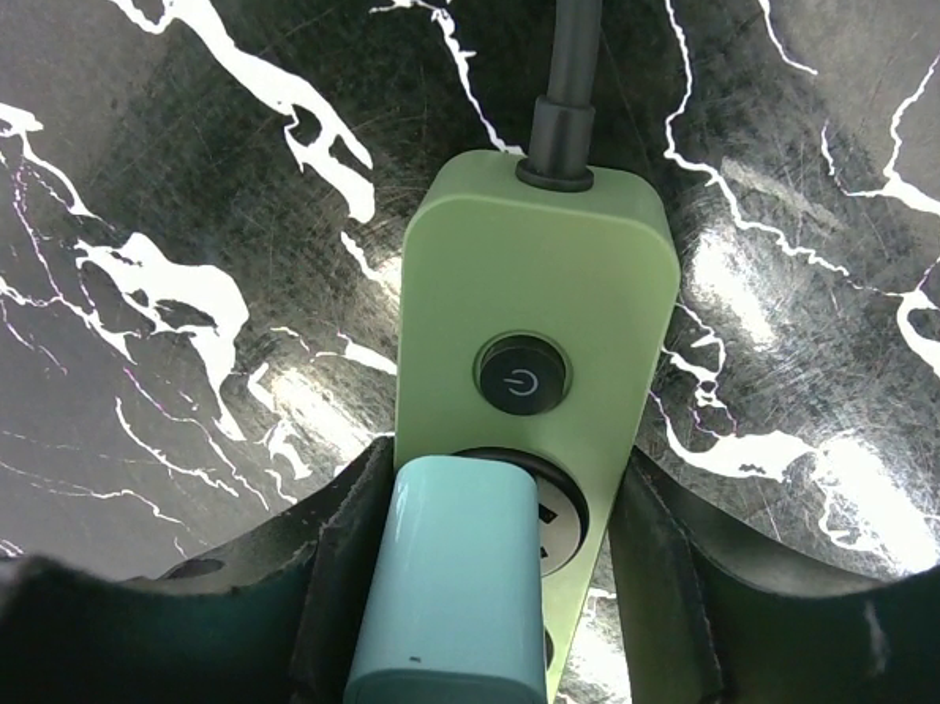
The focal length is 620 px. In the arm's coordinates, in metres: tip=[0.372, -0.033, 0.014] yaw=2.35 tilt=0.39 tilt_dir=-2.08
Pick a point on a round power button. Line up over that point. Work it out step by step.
Round power button: pixel (522, 373)
Spot straight below the gripper: (504, 453)
Offset right in the picture ≈ 0.007 m
Offset up in the picture ≈ 0.037 m
Picture right, in the arm's axes = (cos(yaw), sin(yaw)) = (cos(2.35), sin(2.35)) = (-0.703, 0.711)
Picture up, in the arm's axes = (-sin(yaw), cos(yaw)) = (-0.711, -0.703)
Move = offset right × picture right + offset up × picture up = 0.007 × (-0.703, 0.711) + 0.037 × (-0.711, -0.703) = (-0.031, -0.021) m
New position = tip + move = (0.372, -0.033) + (-0.031, -0.021) = (0.341, -0.054) m
Distance to move = √((-0.031)² + (-0.021)²) = 0.037 m
Lined up before moving (within 0.02 m)? 0.037 ≥ 0.02, so no
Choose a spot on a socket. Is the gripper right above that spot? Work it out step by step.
Socket: pixel (539, 294)
Spot straight below the gripper: (504, 453)
Offset right in the picture ≈ 0.010 m
Offset up in the picture ≈ 0.051 m
Picture right, in the arm's axes = (cos(yaw), sin(yaw)) = (cos(2.35), sin(2.35)) = (-0.703, 0.711)
Picture up, in the arm's axes = (-sin(yaw), cos(yaw)) = (-0.711, -0.703)
Move = offset right × picture right + offset up × picture up = 0.010 × (-0.703, 0.711) + 0.051 × (-0.711, -0.703) = (-0.043, -0.029) m
New position = tip + move = (0.372, -0.033) + (-0.043, -0.029) = (0.329, -0.062) m
Distance to move = √((-0.043)² + (-0.029)²) = 0.052 m
Lined up (within 0.02 m)? 0.052 ≥ 0.02, so no
